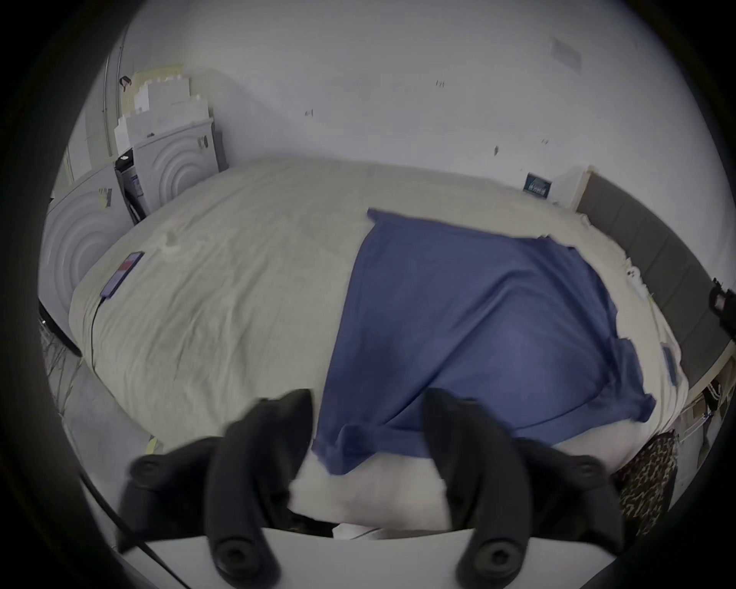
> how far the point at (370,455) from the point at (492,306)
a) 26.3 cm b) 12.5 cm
a)
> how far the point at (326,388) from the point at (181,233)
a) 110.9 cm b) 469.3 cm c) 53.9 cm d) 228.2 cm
c)
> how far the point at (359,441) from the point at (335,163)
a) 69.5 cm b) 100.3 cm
b)
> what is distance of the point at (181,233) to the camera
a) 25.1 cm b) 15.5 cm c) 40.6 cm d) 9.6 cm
c)
